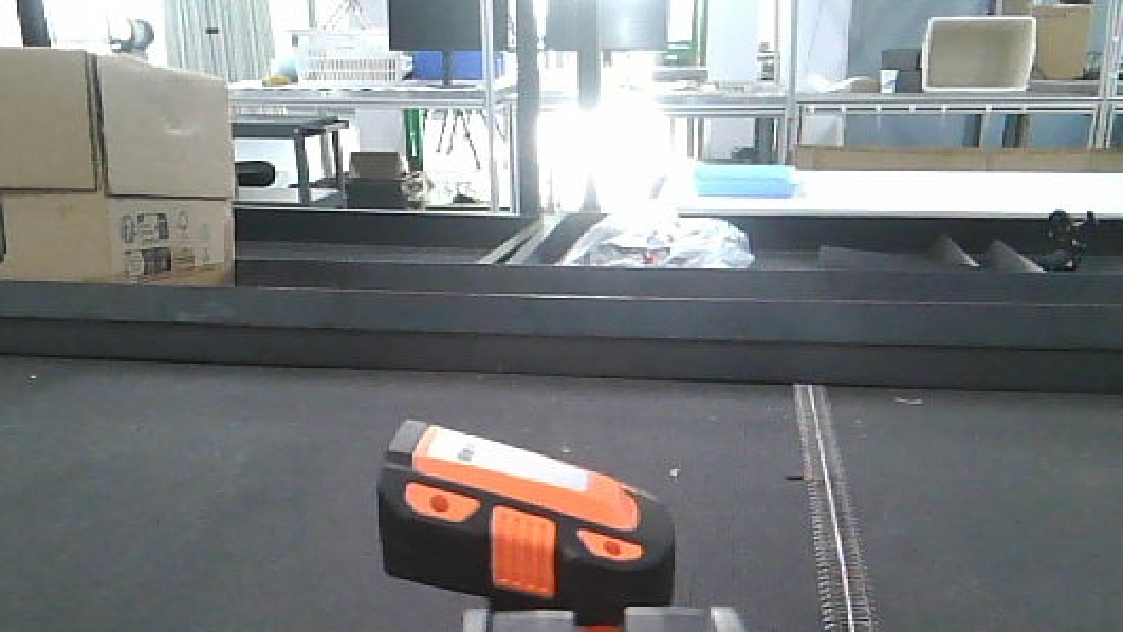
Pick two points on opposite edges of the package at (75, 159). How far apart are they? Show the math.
True span: about 21.6 cm
Opposite edges: (73, 279), (78, 51)
Span in the image = sqrt((78 - 73)^2 + (279 - 51)^2) = 228 px
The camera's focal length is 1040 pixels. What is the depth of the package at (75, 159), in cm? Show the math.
Depth = focal length * true span / span in the image = 1040 * 21.6 / 228 = 98.5 cm
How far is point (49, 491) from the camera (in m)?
0.750
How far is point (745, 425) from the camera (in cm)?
84.8
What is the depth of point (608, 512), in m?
0.347
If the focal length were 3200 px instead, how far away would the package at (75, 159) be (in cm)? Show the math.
Depth = focal length * true span / span in the image = 3200 * 21.6 / 228 = 303.2 cm
